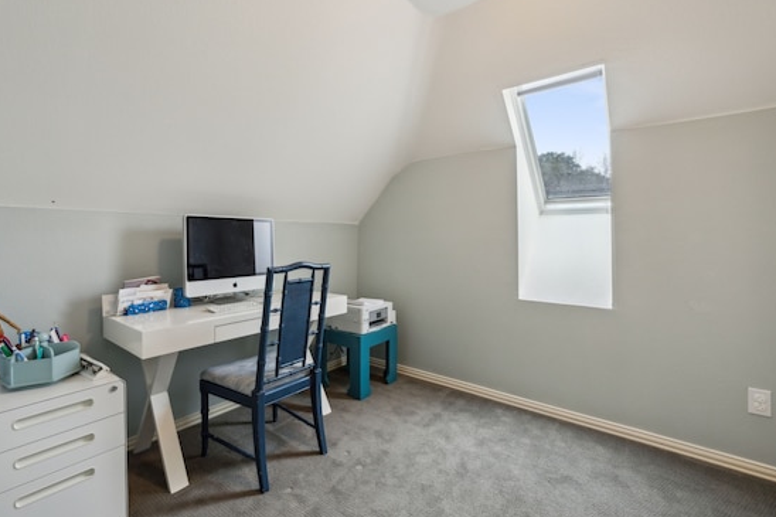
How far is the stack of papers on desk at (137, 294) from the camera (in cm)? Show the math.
Opposite edges: (103, 301), (172, 290)
Actual span ≈ 36.6 cm
Apparent span = √((172 − 103)² + (301 − 290)²) = 70 px
Focal length ≈ 390 px
Distance = focal length × actual span / apparent span = 390 × 36.6 / 70 = 203.9 cm
